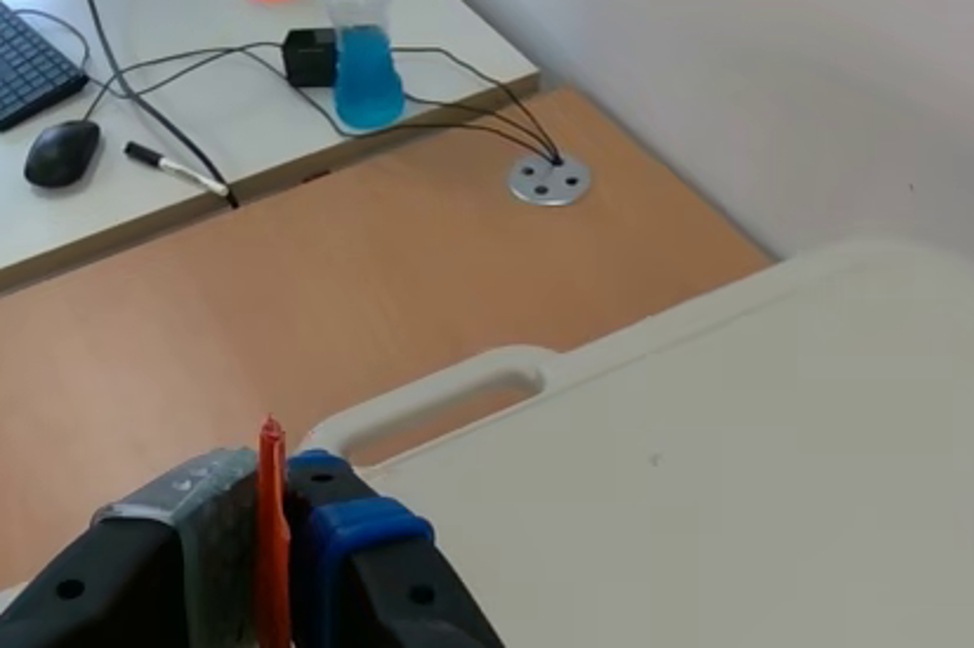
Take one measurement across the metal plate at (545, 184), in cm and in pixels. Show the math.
Physical size ≈ 7.1 cm
Opposite edges: (510, 180), (588, 180)
Size in the image = 588 − 510 = 78 px
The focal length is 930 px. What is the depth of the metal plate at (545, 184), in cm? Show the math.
Depth = focal length × physical size / size in the image = 930 × 7.1 / 78 = 84.7 cm
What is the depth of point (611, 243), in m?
0.795
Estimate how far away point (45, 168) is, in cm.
90.1
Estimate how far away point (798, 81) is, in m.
0.667
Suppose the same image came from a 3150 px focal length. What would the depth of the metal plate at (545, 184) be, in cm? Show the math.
Depth = focal length × physical size / size in the image = 3150 × 7.1 / 78 = 286.7 cm
